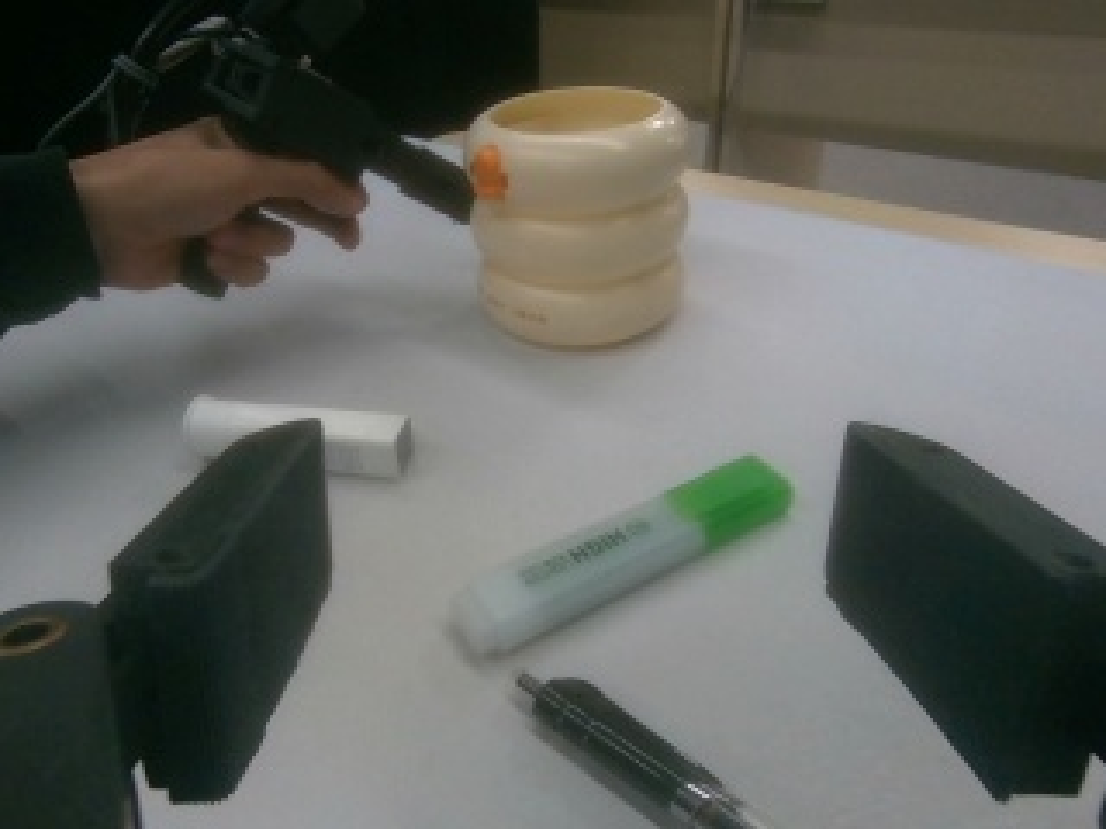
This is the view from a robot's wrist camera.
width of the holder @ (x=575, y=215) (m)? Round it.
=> 0.10 m
